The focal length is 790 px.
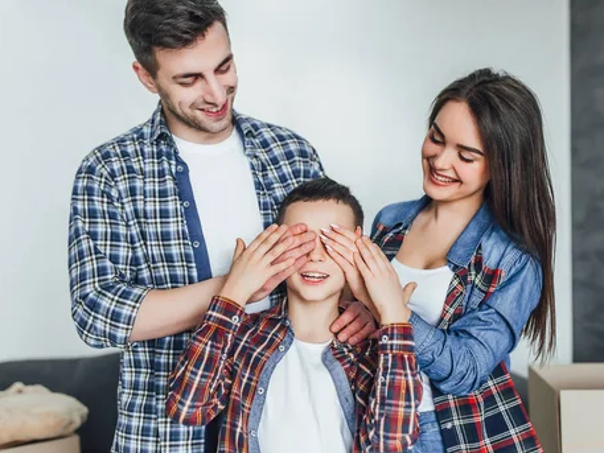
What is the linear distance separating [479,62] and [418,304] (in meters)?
1.90

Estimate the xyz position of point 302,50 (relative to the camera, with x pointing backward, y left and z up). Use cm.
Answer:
(-313, 0, 70)

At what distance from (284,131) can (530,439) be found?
0.80 metres

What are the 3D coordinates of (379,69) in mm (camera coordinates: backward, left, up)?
(-3176, -314, 633)

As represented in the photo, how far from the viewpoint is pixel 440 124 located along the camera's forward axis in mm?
1560

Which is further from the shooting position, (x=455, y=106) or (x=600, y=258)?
(x=600, y=258)

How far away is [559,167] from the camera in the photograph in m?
3.30

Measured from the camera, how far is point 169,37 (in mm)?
1466

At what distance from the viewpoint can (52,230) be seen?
3.06 meters

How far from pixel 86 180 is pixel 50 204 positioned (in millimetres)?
1678

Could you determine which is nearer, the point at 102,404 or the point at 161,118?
the point at 161,118

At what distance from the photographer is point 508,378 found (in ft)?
5.06

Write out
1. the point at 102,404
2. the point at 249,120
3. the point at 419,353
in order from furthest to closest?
the point at 102,404
the point at 249,120
the point at 419,353

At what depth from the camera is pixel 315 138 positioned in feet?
10.4

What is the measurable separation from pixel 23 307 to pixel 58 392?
388mm

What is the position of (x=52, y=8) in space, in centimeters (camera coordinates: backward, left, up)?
(-301, 95, 83)

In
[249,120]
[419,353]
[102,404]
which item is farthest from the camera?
[102,404]

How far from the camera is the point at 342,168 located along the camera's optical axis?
125 inches

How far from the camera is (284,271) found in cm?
138

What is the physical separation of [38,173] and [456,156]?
6.56 feet

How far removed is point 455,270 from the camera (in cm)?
155

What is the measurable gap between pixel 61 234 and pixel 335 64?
1.27 m

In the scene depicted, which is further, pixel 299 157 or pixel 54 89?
pixel 54 89
